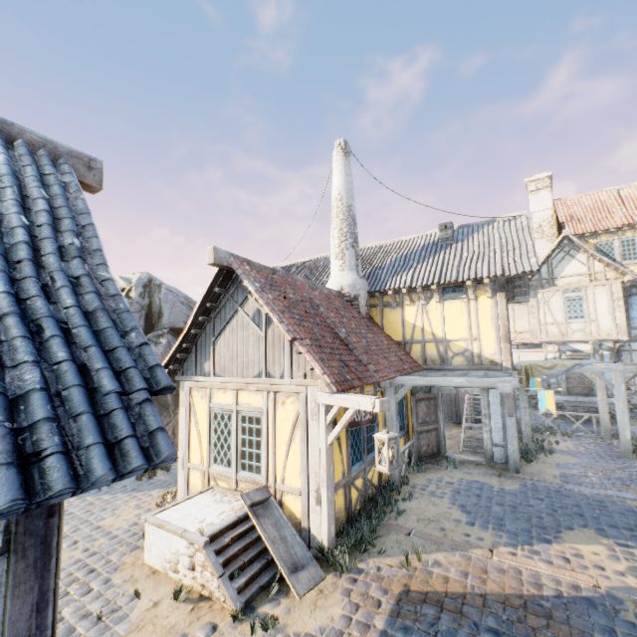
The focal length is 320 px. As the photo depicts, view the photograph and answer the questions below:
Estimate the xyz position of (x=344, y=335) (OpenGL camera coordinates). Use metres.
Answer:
(0.67, -0.44, -8.04)

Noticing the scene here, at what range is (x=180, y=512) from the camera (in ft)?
19.4

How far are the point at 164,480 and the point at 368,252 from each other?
471 inches

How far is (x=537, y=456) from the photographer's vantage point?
424 inches

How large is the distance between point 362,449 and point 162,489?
5.75 m

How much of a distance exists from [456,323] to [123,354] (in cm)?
1043

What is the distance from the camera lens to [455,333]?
1077 cm

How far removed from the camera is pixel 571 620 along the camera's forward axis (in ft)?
14.0

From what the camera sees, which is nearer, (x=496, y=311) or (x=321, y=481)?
(x=321, y=481)

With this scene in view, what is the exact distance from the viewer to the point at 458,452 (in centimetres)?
1138

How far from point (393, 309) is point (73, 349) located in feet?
35.4

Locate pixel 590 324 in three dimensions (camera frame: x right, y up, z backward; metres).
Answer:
(14.58, -0.35, -17.06)

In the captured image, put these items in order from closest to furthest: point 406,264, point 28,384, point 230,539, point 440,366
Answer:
1. point 28,384
2. point 230,539
3. point 440,366
4. point 406,264

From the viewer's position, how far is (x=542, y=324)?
18.3 m

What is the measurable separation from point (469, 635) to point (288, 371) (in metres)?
4.54

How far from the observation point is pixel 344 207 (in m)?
12.3

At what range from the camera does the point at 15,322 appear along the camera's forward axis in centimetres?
196

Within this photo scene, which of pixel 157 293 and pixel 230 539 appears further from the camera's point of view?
pixel 157 293

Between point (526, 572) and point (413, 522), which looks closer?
point (526, 572)

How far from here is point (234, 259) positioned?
710 centimetres

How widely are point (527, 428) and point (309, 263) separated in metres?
12.1

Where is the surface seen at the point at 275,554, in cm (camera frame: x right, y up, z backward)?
(-70, -382, -515)

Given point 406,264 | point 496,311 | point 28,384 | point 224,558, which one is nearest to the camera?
point 28,384
